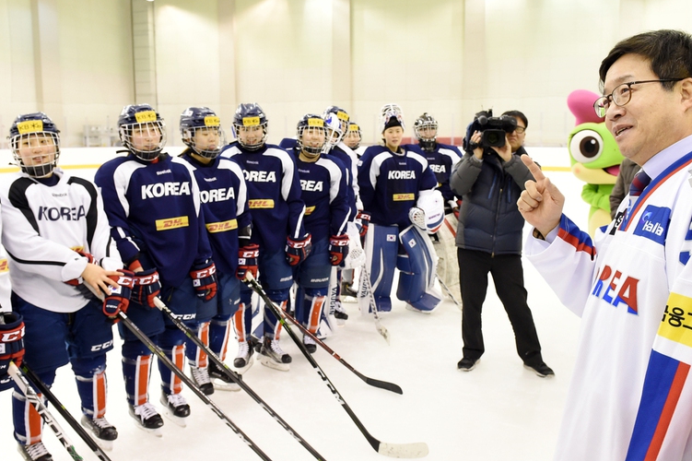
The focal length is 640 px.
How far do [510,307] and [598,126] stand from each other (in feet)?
6.02

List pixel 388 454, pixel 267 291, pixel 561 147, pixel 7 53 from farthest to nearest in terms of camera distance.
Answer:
pixel 7 53
pixel 561 147
pixel 267 291
pixel 388 454

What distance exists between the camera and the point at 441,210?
427 cm

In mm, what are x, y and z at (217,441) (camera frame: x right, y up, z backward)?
(-513, -843, -2505)

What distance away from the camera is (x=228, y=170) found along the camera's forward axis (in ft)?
10.1

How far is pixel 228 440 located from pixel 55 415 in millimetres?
852

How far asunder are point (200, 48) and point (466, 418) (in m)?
10.4

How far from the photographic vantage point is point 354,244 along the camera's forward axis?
4.16 m

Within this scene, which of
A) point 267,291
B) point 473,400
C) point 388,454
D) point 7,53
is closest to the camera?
point 388,454

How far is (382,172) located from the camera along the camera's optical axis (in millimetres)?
4293

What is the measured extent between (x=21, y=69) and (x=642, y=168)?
11615 millimetres

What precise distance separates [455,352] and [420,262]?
0.87 meters

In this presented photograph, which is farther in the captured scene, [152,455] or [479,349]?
[479,349]

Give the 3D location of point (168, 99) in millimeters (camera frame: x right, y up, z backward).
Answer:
(-3321, 2448, -11808)

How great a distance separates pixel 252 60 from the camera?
11.7 metres

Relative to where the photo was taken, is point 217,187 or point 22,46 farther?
point 22,46

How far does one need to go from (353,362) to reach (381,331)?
50 centimetres

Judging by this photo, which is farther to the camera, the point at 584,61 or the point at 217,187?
the point at 584,61

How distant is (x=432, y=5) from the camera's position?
10334mm

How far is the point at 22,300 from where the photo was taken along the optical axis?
225cm

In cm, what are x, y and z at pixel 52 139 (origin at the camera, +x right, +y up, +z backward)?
(-107, 33, -229)

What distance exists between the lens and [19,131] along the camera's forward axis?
7.31 ft

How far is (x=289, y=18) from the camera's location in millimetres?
11347
